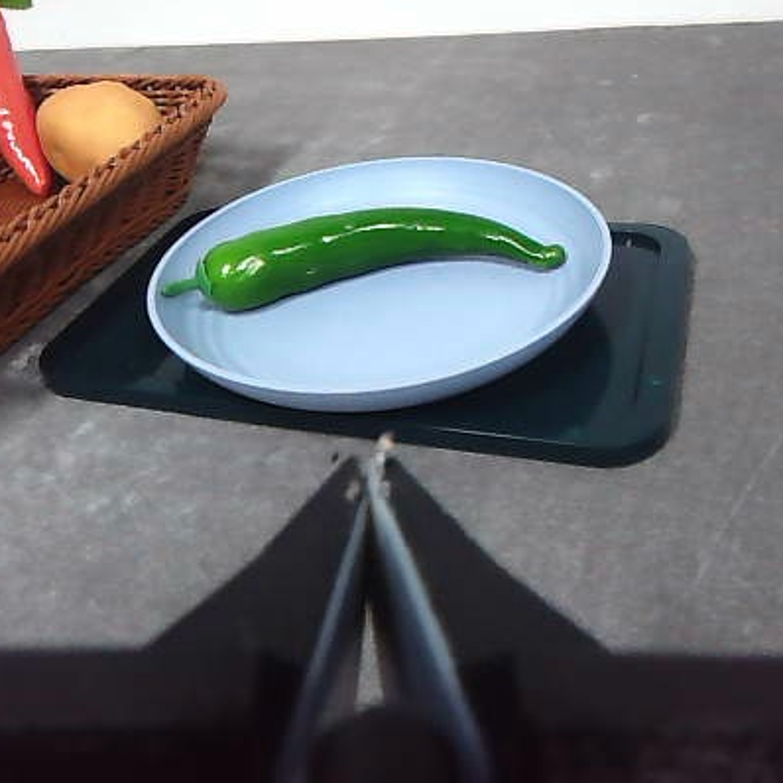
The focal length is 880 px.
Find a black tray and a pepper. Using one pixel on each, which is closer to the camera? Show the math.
Black tray: pixel (593, 400), depth ≈ 32.4 cm
Pepper: pixel (264, 266), depth ≈ 39.2 cm
Compare the depths: 32.4 < 39.2
Closer to the camera: black tray
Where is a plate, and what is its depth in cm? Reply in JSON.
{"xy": [408, 335], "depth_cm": 37.4}
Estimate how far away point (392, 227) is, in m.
0.408
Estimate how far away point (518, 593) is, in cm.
8.9
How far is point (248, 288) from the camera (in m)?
0.392
